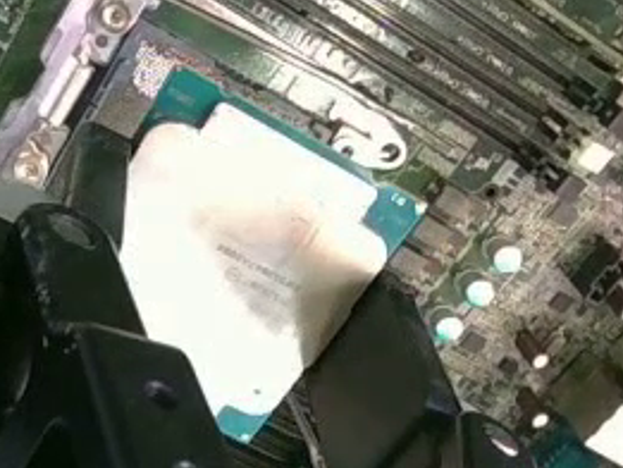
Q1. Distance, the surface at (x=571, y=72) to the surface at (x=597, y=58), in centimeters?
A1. 0.7 cm

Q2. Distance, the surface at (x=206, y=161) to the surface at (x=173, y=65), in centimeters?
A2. 10.9 cm

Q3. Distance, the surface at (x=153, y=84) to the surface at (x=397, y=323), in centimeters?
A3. 12.5 cm

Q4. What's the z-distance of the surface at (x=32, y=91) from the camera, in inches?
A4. Somewhere near 9.1 in.

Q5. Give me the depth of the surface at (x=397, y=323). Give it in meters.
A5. Maybe 0.142 m.

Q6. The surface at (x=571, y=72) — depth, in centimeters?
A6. It's roughly 26.0 cm from the lens.

